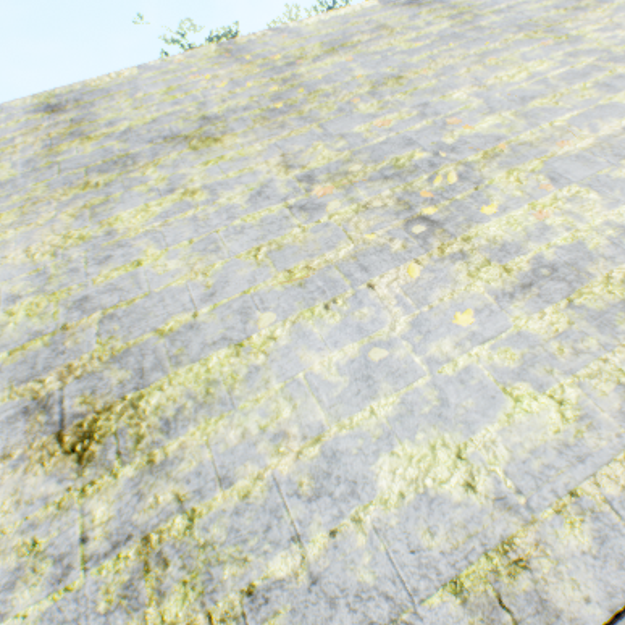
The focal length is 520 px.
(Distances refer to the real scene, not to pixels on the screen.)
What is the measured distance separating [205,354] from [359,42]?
15.1 feet

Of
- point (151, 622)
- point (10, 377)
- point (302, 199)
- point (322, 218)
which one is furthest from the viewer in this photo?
point (302, 199)

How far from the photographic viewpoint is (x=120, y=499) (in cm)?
226

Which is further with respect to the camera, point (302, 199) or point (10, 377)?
point (302, 199)

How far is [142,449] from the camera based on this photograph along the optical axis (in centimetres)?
240

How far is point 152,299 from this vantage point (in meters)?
3.10

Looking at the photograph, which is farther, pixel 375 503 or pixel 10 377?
pixel 10 377

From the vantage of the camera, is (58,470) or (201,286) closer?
(58,470)

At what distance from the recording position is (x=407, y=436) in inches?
82.8

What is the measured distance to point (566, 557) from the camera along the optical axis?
1673mm

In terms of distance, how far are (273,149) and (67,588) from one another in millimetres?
3079

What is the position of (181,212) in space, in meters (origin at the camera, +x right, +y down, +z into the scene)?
(-0.89, -0.72, 3.72)

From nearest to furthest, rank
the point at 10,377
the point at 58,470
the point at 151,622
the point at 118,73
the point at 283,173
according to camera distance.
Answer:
the point at 151,622 → the point at 58,470 → the point at 10,377 → the point at 283,173 → the point at 118,73

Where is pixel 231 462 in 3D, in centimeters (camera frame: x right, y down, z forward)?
(-30, 57, 224)

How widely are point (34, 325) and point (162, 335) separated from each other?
811 mm

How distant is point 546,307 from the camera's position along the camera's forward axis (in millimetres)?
2357

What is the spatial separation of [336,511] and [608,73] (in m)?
4.14

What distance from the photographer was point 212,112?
4.95 meters

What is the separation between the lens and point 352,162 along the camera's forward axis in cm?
372

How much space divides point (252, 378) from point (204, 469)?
43 cm

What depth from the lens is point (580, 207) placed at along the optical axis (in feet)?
9.15

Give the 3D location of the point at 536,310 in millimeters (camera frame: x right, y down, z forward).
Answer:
(1075, -9, 2359)

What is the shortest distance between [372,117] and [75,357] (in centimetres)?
282
